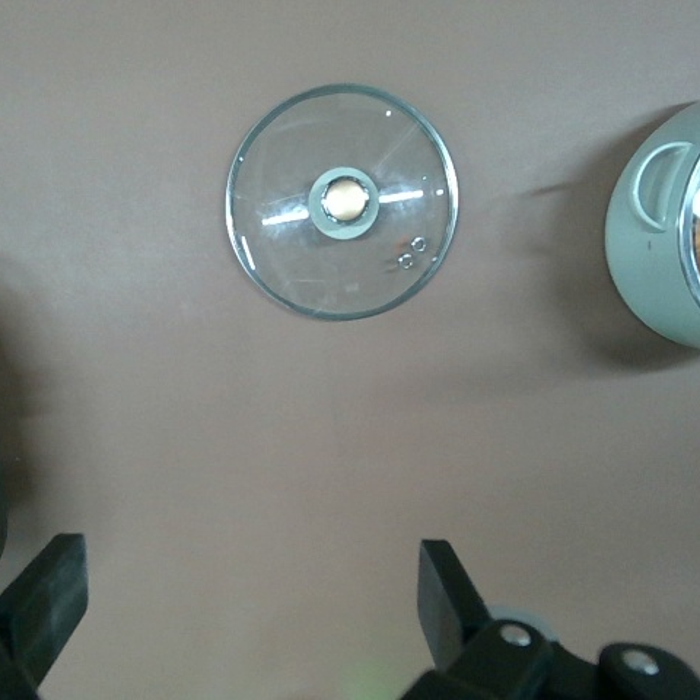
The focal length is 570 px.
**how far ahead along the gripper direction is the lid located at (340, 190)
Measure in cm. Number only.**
40.3

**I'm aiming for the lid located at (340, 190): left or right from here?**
right

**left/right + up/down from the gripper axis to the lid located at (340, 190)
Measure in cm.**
right by 6.0, up by 18.9

